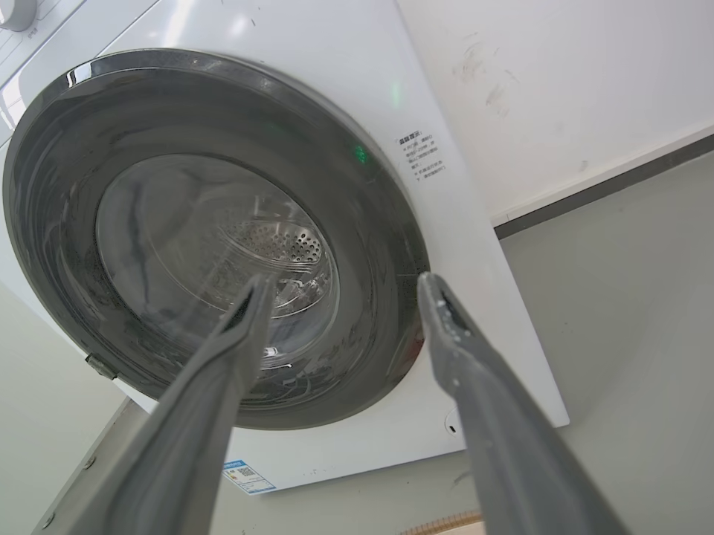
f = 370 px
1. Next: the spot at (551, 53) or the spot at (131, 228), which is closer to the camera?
the spot at (131, 228)
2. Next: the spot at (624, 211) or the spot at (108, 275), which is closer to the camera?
the spot at (108, 275)
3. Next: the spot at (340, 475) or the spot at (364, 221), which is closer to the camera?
the spot at (364, 221)
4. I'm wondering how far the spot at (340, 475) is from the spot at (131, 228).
57.4 cm
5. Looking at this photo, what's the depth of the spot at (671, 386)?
55.5 cm
